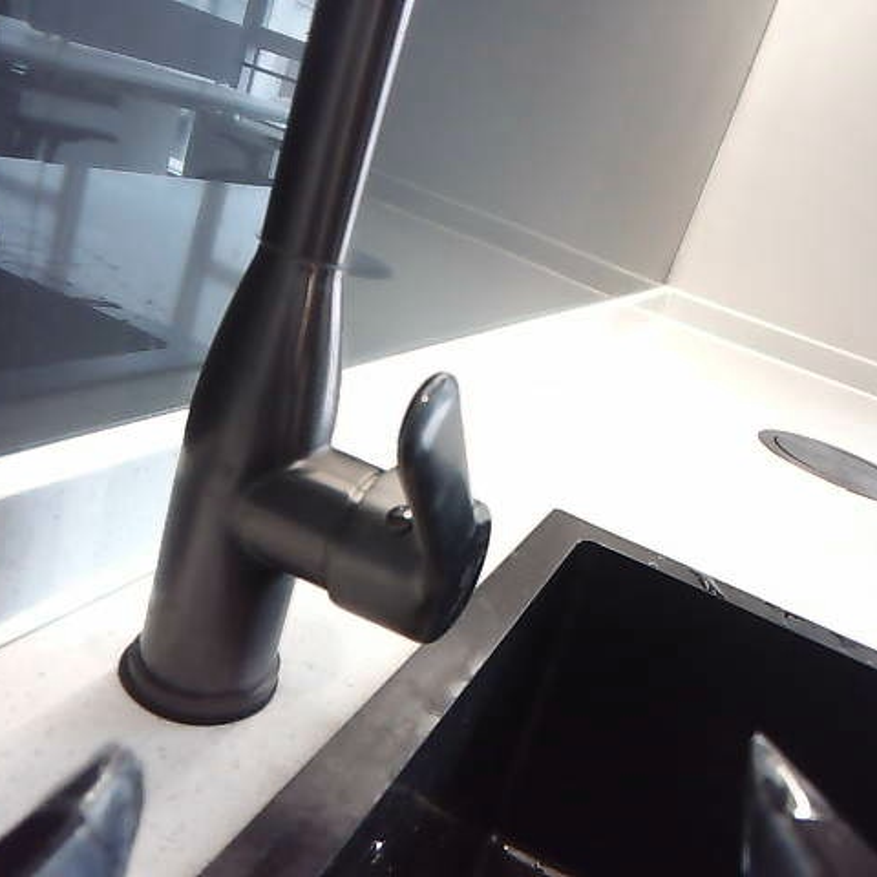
In this picture, the faucet at (273, 507) is left of the gripper or right?
A. left
B. right
A.
Is the dark basin at (565, 735) located at the right of the gripper, in this picture?
A. Yes
B. No
A.
